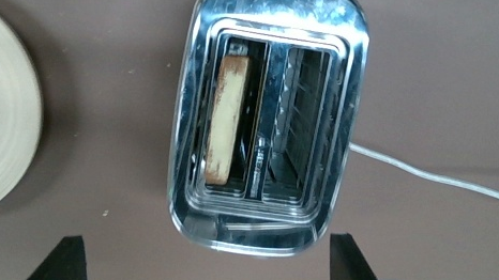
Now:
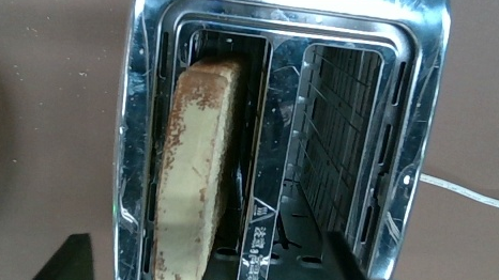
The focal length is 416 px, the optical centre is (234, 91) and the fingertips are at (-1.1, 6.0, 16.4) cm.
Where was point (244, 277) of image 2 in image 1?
[250, 185]
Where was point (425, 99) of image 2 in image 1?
[355, 80]
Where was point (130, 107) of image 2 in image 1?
[188, 79]
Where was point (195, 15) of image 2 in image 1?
[228, 28]
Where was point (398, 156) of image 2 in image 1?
[340, 113]
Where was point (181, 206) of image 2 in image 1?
[223, 123]
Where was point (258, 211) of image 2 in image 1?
[259, 143]
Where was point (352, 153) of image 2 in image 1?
[316, 114]
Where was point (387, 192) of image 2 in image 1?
[334, 135]
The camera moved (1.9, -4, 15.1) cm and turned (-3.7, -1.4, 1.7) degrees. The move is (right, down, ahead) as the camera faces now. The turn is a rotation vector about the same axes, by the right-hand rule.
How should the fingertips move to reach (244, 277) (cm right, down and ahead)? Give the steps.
Same point in image 1: (250, 185)
Lens distortion: small
Without the rotation = (250, 185) rotated by (3.7, 1.4, -1.7) degrees = (262, 157)
Parallax in y = 157 − 277 = -120 px
Pixels from centre = 157 − 91 = 66 px
Depth = (focal length × move down − pixels from centre × move ahead) ÷ parallax = (416 × (-4) − 66 × 15.1) ÷ (-120) = (-1664 − 996.6) ÷ (-120) = -2660.6 ÷ (-120) = 22.2 cm
Right of the camera = (x − centre x) × depth ÷ focal length = (244 − 234) × 22.2 ÷ 416 = 0.5 cm
Down from the camera = (y − centre y) × depth ÷ focal length = (277 − 91) × 22.2 ÷ 416 = 9.9 cm
Offset = (right, down, depth) − fingertips = (0.5, 9.9, 22.2) − (-1.1, 6.0, 16.4) = (1.6, 3.9, 5.8) cm
Between the fingers? no
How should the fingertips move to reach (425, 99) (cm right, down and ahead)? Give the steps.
Same point in image 1: (355, 80)
Lens distortion: small
Without the rotation = (355, 80) rotated by (3.7, 1.4, -1.7) degrees = (366, 49)
Parallax in x = 366 − 425 = -59 px
Pixels from centre = 366 − 234 = 132 px
Depth = (focal length × move right − pixels from centre × move ahead) ÷ parallax = (416 × 1.9 − 132 × 15.1) ÷ (-59) = (790.4 − 1993.2) ÷ (-59) = -1202.8 ÷ (-59) = 20.4 cm
Right of the camera = (x − centre x) × depth ÷ focal length = (425 − 234) × 20.4 ÷ 416 = 9.4 cm
Down from the camera = (y − centre y) × depth ÷ focal length = (99 − 91) × 20.4 ÷ 416 = 0.4 cm
Offset = (right, down, depth) − fingertips = (9.4, 0.4, 20.4) − (-1.1, 6.0, 16.4) = (10.5, -5.6, 4.0) cm
Between the fingers? no
